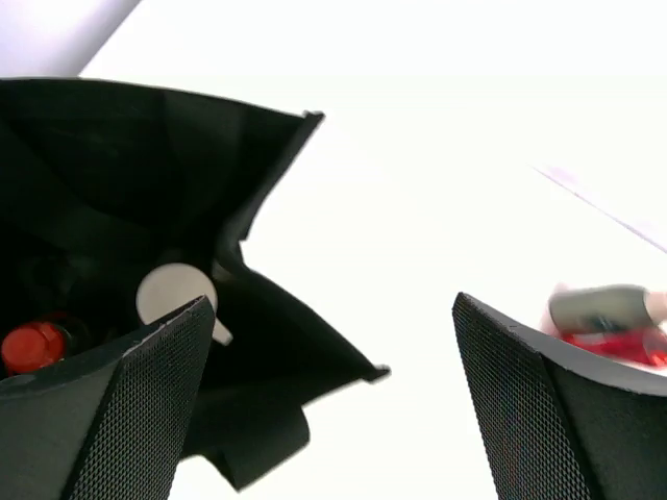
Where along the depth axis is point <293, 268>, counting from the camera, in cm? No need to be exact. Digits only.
51

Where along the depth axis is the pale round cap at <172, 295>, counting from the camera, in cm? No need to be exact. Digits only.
27

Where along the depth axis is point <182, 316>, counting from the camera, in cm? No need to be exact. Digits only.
12

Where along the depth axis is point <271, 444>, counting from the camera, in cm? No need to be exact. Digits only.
20

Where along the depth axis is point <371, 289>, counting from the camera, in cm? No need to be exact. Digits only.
55

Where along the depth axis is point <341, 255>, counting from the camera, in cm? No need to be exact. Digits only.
54

